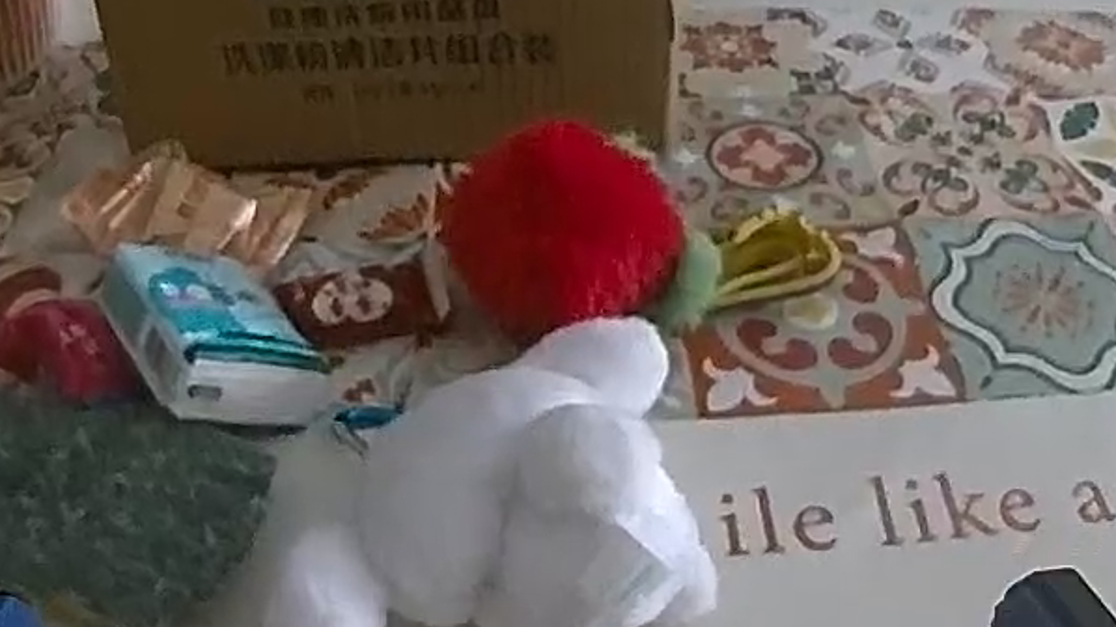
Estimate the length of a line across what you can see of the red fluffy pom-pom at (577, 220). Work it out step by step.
Physical span ~ 7.1 cm
Endpoints: (461, 279), (659, 179)
Apparent span = sqrt((659 - 461)**2 + (279 - 179)**2) = 222 px
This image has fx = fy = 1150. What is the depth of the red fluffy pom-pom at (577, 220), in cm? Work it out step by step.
Distance = focal length * physical span / apparent span = 1150 * 7.1 / 222 = 36.8 cm
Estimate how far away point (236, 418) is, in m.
0.344
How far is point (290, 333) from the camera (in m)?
0.364
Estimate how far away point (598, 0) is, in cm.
42.7
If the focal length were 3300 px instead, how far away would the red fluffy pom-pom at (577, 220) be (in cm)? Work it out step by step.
Distance = focal length * physical span / apparent span = 3300 * 7.1 / 222 = 105.5 cm
